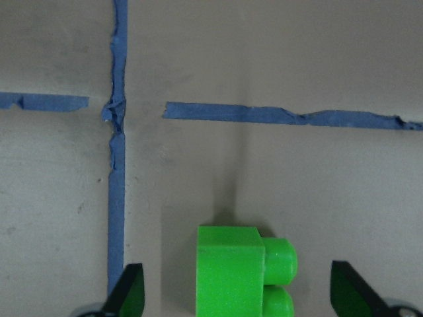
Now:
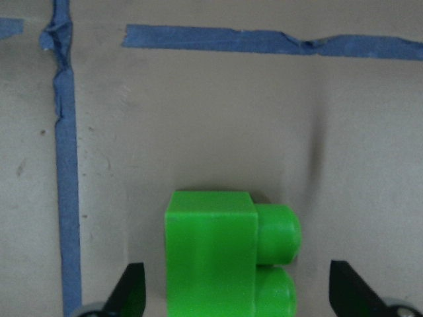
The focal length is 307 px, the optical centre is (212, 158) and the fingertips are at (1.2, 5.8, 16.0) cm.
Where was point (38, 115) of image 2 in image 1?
[96, 168]
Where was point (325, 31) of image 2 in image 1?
[314, 107]
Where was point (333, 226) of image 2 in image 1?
[322, 254]
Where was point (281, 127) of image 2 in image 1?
[282, 177]
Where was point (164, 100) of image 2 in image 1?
[193, 157]
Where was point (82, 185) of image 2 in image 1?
[127, 221]
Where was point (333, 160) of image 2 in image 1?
[321, 202]
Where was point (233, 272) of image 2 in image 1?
[246, 290]
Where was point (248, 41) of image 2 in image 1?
[256, 114]
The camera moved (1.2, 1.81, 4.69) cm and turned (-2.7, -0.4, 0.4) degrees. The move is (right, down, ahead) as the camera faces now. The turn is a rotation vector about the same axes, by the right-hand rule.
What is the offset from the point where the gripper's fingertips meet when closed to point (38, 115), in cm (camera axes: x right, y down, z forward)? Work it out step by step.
Match in image 1: (96, 168)
Lens distortion: small
Without the rotation = (96, 168) rotated by (2.7, 0.4, -0.4) degrees = (99, 154)
Disparity in x = 99 - 38 = 61 px
Pixels from centre = 99 - 212 = -113 px
Depth = (focal length × move right - pixels from centre × move ahead) / disparity = (307 × 1.2 - (-113) × 4.69) / 61 = (368.4 - (-529.97)) / 61 = 898.37 / 61 = 14.7 cm
Right of the camera = (x - centre x) × depth / focal length = (38 - 212) × 14.7 / 307 = -8.3 cm
Down from the camera = (y - centre y) × depth / focal length = (115 - 158) × 14.7 / 307 = -2.1 cm
Offset = (right, down, depth) - fingertips = (-8.3, -2.1, 14.7) - (1.2, 5.8, 16.0) = (-9.5, -7.9, -1.3) cm
Would closing now pinch that exact spot? no
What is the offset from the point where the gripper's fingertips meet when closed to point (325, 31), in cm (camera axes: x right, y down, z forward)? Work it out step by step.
Match in image 1: (314, 107)
Lens distortion: small
Without the rotation = (314, 107) rotated by (2.7, 0.4, -0.4) degrees = (317, 91)
Disparity in y = 91 - 31 = 60 px
Pixels from centre = 91 - 158 = -67 px
Depth = (focal length × move down - pixels from centre × move ahead) / disparity = (307 × 1.81 - (-67) × 4.69) / 60 = (555.67 - (-314.23)) / 60 = 869.9 / 60 = 14.5 cm
Right of the camera = (x - centre x) × depth / focal length = (325 - 212) × 14.5 / 307 = 5.3 cm
Down from the camera = (y - centre y) × depth / focal length = (31 - 158) × 14.5 / 307 = -6.0 cm
Offset = (right, down, depth) - fingertips = (5.3, -6.0, 14.5) - (1.2, 5.8, 16.0) = (4.1, -11.8, -1.5) cm
Would closing now pinch that exact spot? no
